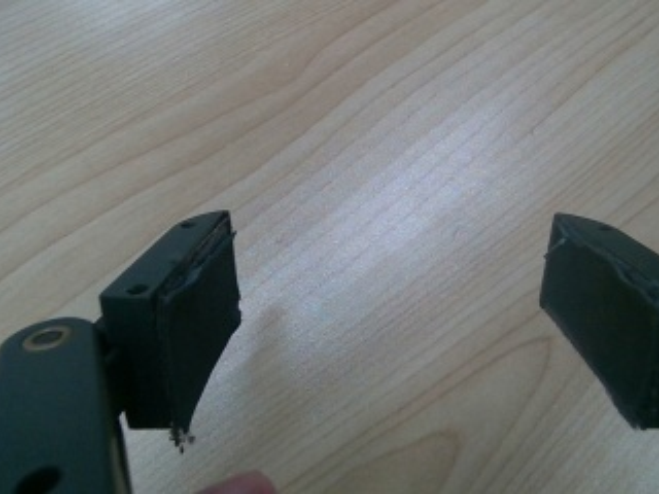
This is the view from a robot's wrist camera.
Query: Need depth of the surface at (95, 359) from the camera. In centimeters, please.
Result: 6.8
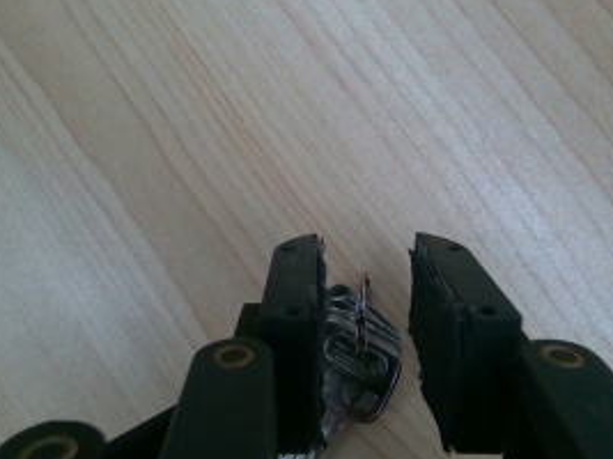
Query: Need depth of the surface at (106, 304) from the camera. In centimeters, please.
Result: 13.8
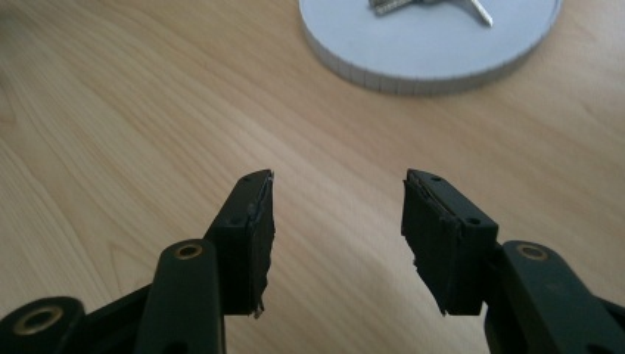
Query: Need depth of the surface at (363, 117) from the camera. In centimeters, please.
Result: 19.4
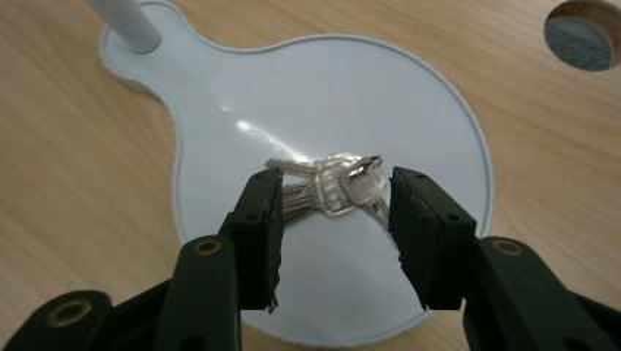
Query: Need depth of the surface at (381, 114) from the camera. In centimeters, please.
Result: 17.7
